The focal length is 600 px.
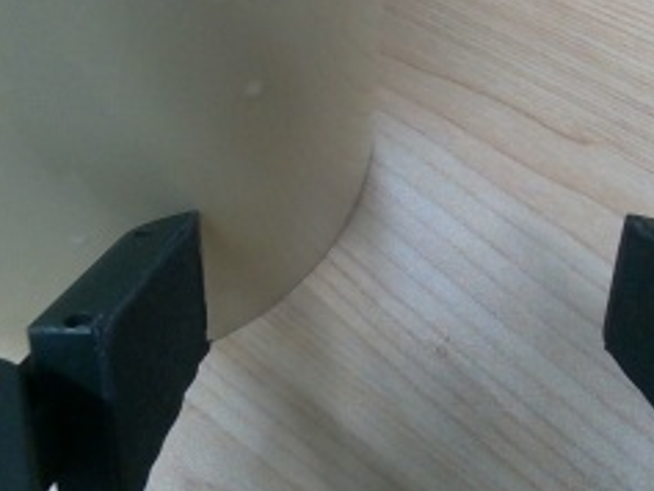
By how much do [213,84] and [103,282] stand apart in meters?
0.04

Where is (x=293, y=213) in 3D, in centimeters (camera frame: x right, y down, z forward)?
(-0.7, -0.7, 12.9)

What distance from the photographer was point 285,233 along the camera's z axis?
0.13 metres

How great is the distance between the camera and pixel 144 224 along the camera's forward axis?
0.09m

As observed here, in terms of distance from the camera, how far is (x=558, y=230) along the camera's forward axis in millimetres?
149

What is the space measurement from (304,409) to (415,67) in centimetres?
10.7

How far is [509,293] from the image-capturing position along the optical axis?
142 millimetres

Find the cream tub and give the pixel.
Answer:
[37,73]

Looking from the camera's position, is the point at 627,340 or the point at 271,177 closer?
the point at 627,340

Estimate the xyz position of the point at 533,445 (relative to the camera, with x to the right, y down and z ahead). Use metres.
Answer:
(0.043, 0.042, 0.125)

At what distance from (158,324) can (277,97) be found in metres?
0.05

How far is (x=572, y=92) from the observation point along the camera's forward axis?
0.17 metres

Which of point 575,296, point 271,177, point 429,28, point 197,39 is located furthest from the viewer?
point 429,28

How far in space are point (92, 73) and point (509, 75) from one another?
0.432ft

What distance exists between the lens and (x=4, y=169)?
3.38 inches

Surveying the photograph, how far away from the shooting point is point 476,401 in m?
0.13

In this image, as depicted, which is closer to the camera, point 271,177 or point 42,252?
point 42,252

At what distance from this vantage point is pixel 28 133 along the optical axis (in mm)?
83
